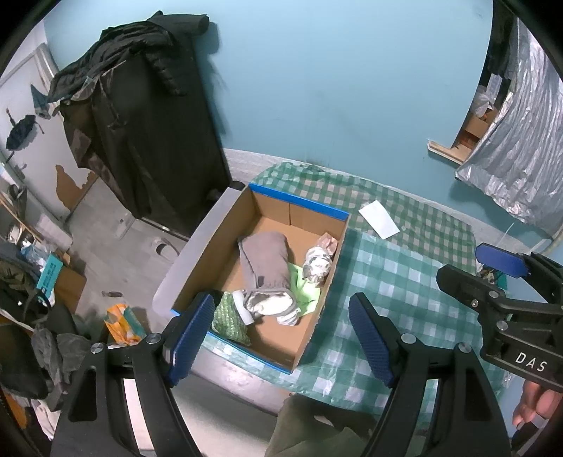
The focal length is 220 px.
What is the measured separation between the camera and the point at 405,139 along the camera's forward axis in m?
0.70

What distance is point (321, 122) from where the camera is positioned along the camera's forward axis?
81.0 centimetres

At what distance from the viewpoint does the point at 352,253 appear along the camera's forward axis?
477 mm

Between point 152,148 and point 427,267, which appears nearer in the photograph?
point 427,267

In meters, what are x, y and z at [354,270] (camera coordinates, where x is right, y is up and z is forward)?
(0.164, -0.074, 0.456)

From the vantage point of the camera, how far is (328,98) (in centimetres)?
69.7

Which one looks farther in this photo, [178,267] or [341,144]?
[341,144]

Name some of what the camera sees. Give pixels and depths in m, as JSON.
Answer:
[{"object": "light green cloth", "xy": [303, 281], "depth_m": 0.433}, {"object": "white paper", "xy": [379, 219], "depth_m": 0.898}, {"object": "box", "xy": [271, 218], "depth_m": 0.531}, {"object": "grey cloth", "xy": [266, 267], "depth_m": 0.397}, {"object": "wall", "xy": [334, 88], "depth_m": 0.649}, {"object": "green dotted bag", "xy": [229, 320], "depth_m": 0.350}]

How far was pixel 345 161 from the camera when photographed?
939 mm

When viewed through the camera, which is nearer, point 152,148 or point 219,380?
point 152,148

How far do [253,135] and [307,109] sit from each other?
33.1cm

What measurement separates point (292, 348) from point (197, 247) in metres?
0.32

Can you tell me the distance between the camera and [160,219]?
1.13m

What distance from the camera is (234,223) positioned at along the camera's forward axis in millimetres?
456

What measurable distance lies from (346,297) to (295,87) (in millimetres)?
772

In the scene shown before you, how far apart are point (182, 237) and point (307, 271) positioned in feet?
3.79

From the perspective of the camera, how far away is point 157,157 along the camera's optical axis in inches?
29.69

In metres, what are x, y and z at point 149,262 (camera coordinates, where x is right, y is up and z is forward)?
(-0.894, -0.179, 1.283)
